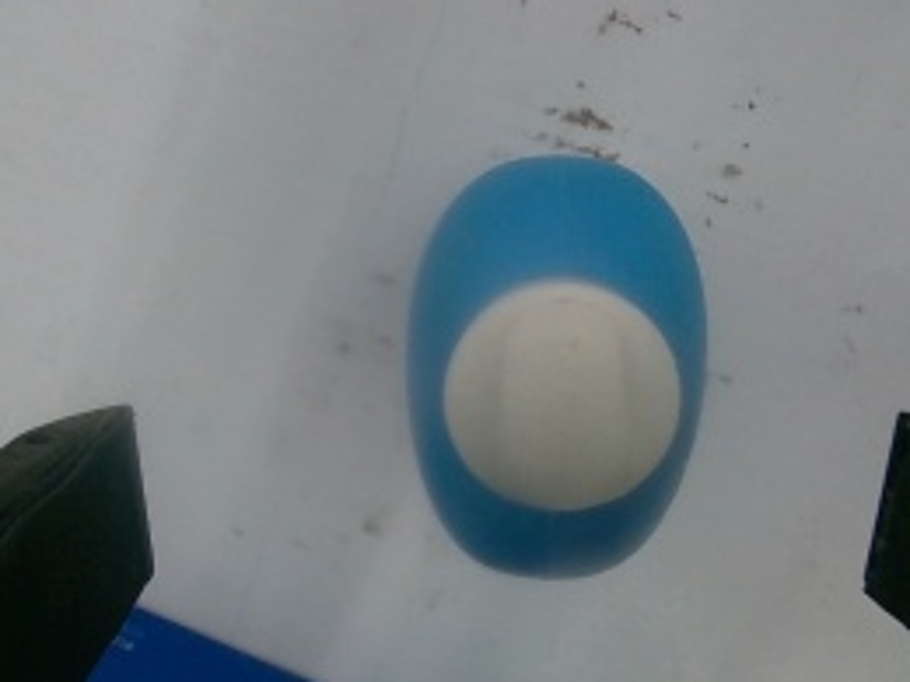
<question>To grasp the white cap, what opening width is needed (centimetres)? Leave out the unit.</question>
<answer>3.2</answer>
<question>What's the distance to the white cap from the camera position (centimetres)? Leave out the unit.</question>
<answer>9.7</answer>
